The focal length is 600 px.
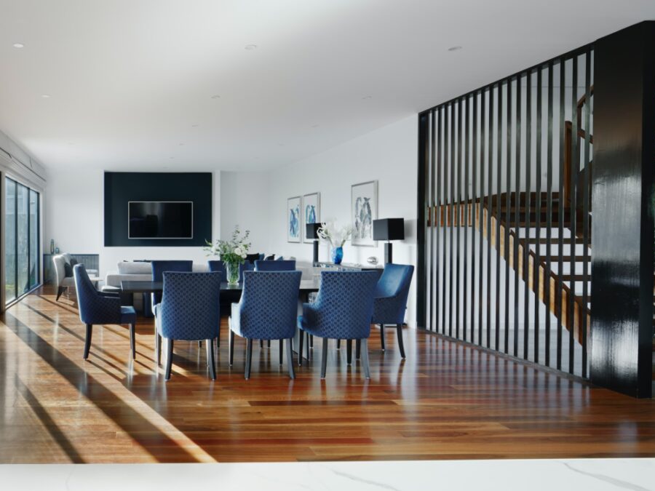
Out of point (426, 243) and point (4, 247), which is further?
point (4, 247)

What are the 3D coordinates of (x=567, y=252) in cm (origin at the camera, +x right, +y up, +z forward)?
(257, -7, 650)

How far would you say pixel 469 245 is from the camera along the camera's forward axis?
713 cm

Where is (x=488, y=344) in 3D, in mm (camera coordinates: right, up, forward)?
(1551, -953, 5817)

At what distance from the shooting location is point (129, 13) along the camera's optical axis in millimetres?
3803

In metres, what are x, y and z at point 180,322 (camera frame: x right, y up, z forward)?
(-1.13, -0.60, 4.60)

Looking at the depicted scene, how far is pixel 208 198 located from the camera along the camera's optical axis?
13.8 metres

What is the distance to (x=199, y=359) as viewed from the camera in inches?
211

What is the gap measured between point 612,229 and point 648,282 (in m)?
0.45

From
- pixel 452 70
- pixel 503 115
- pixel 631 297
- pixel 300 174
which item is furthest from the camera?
pixel 300 174

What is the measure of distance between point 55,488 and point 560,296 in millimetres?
4552

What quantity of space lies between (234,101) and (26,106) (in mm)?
2370

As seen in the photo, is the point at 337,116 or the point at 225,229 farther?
the point at 225,229

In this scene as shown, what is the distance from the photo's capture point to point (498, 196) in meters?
5.80

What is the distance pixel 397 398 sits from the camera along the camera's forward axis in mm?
4151

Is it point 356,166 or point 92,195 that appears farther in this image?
point 92,195

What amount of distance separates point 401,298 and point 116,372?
102 inches

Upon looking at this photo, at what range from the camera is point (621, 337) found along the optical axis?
4.30 meters

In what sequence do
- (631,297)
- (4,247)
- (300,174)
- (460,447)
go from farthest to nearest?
(300,174) → (4,247) → (631,297) → (460,447)

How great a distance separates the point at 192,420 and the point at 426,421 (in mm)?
1396

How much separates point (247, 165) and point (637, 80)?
937 cm

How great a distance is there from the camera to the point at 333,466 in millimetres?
1123

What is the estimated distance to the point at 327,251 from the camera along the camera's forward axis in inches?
410
